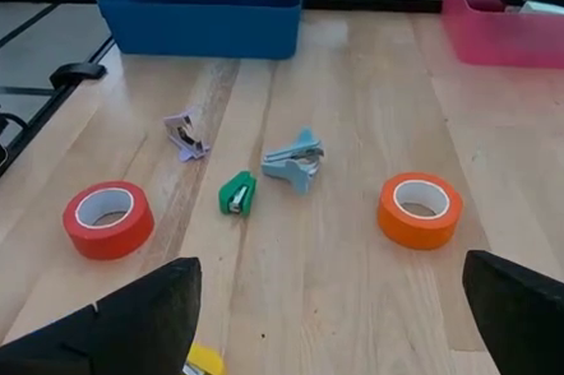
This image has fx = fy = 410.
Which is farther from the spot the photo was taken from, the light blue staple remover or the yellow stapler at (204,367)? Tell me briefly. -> It's the light blue staple remover.
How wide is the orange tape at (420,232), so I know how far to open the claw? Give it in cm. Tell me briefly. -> About 5.8 centimeters across.
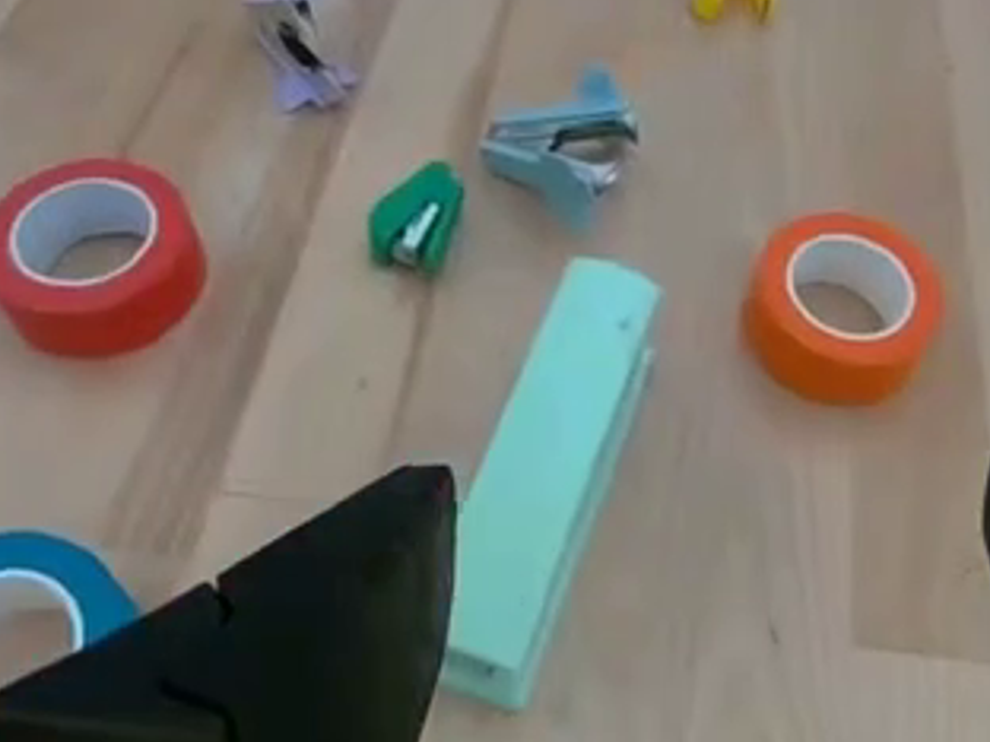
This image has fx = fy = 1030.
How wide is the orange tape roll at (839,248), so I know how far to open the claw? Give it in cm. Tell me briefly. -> About 5.9 centimeters across.
